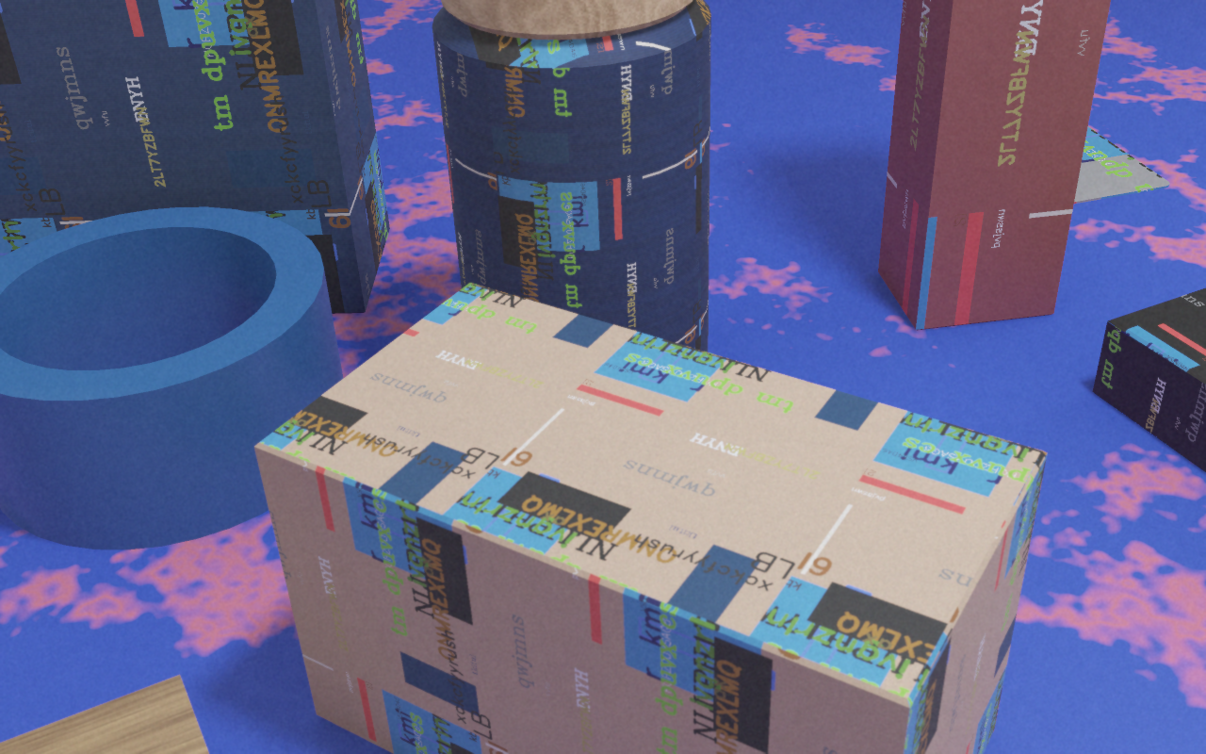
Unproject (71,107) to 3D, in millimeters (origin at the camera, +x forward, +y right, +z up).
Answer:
(401, -161, 81)

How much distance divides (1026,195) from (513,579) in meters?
0.237

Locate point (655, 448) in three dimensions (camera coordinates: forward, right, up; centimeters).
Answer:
(24.9, 1.0, -1.3)

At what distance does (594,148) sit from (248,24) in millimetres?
130

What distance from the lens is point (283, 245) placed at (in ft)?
1.254

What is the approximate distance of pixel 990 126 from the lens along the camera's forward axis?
384 millimetres

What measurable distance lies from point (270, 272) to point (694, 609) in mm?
214

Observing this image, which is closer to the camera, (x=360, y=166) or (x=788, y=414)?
(x=788, y=414)

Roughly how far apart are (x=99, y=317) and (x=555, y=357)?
0.190 meters

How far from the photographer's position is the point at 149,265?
40.0 centimetres

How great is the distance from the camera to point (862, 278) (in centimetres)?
44.9

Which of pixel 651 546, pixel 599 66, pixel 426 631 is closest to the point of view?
pixel 651 546

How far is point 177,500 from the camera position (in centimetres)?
34.2

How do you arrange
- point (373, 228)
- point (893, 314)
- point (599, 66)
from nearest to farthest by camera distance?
point (599, 66) → point (893, 314) → point (373, 228)

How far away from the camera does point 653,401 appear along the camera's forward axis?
0.261m

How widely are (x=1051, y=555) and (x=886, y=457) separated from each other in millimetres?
112

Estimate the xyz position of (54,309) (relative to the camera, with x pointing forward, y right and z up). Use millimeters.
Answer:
(388, -160, 20)

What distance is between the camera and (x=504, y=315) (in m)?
0.290

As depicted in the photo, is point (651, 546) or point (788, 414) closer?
point (651, 546)

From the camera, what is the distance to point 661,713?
0.752ft

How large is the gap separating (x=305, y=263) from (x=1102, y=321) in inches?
9.73

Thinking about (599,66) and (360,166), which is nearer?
(599,66)

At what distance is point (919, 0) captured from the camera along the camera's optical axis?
38.5 cm
